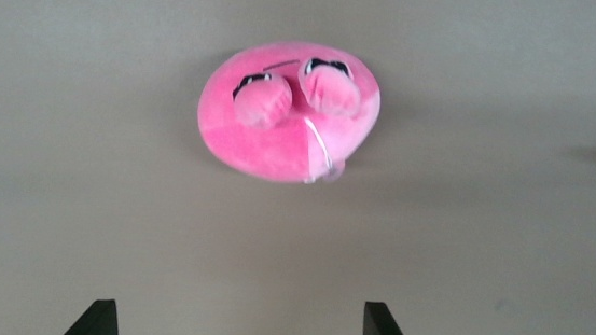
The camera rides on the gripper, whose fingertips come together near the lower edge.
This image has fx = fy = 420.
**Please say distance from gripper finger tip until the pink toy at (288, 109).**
209 millimetres

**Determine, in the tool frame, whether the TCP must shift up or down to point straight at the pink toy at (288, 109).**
up

